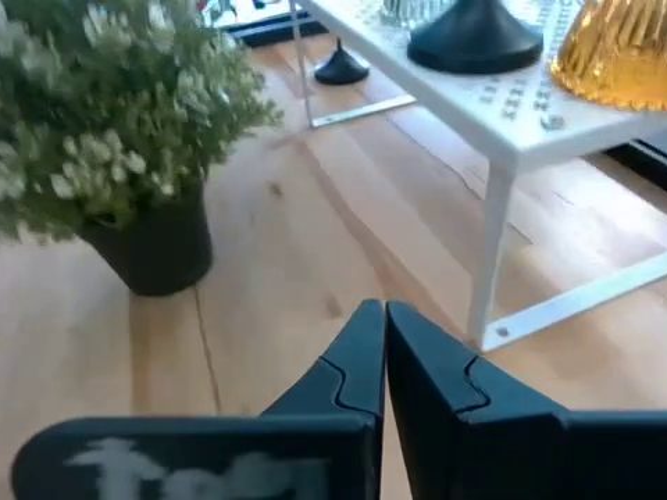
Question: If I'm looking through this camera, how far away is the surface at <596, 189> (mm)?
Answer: 355 millimeters

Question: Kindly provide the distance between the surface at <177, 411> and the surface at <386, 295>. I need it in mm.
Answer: 143 millimeters

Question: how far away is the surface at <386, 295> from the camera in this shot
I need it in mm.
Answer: 300 millimeters

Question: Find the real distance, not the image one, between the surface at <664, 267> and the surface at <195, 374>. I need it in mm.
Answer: 307 millimeters

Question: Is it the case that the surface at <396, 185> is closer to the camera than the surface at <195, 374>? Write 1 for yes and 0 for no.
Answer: 0

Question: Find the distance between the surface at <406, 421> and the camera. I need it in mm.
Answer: 86 millimeters

